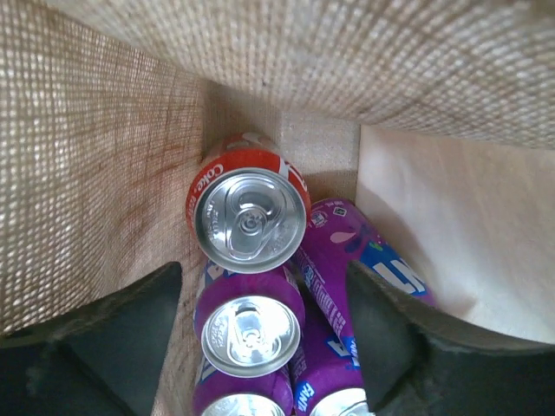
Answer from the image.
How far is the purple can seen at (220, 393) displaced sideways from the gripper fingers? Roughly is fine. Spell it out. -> Left: three centimetres.
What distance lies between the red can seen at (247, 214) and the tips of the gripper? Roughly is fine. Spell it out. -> Three centimetres.
